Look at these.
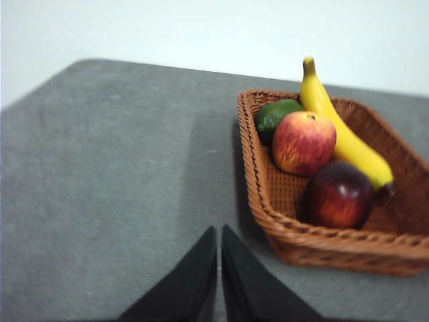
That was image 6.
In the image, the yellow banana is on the right.
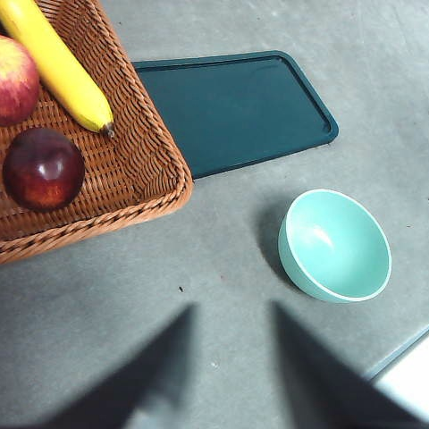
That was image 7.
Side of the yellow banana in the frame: left.
